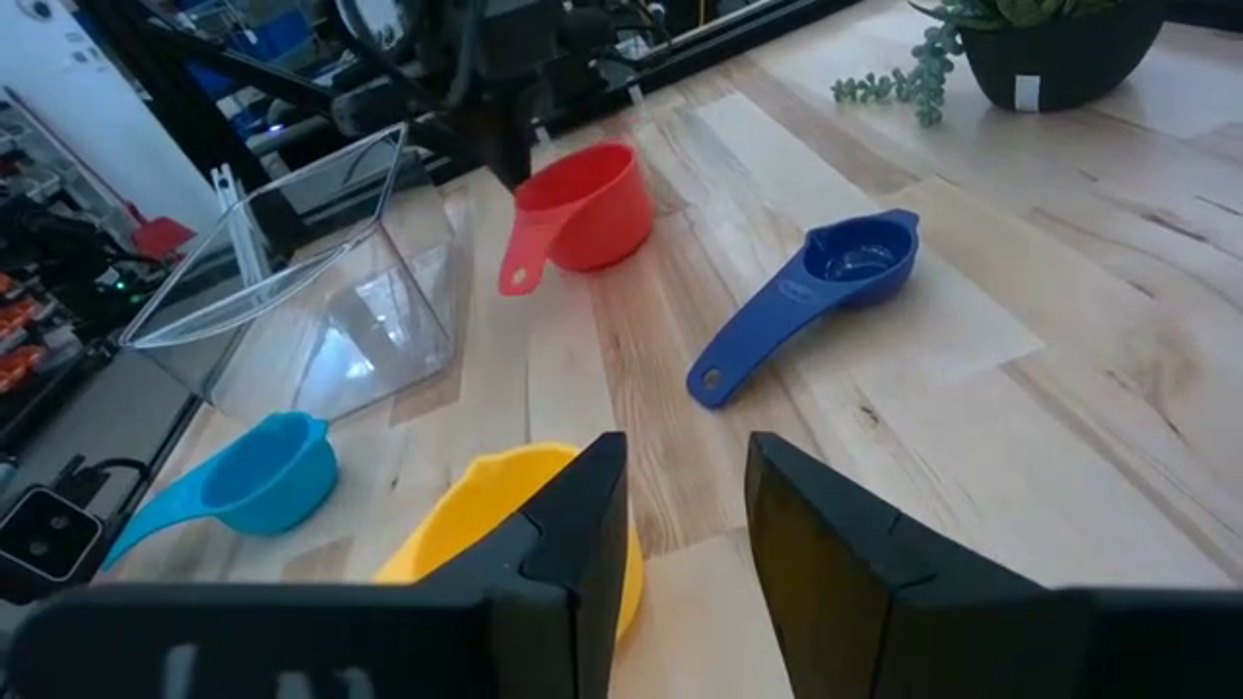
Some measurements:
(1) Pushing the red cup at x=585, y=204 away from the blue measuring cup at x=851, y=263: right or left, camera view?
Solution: left
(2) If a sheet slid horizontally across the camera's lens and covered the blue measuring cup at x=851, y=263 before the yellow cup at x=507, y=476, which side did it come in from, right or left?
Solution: right
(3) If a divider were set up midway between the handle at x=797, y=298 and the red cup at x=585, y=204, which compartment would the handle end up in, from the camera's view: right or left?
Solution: right
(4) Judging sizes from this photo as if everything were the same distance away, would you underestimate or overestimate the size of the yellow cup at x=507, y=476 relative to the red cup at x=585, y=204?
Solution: overestimate
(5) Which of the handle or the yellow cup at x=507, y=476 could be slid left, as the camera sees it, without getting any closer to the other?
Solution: the yellow cup
